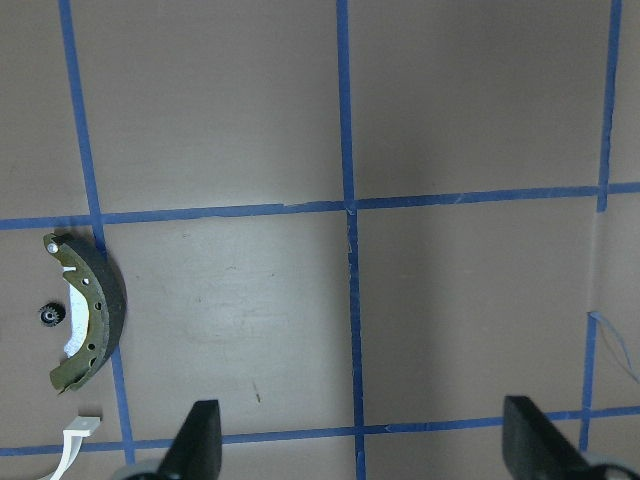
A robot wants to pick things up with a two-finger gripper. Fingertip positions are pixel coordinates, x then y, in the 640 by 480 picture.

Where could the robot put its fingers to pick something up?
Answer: [[62, 309], [134, 314]]

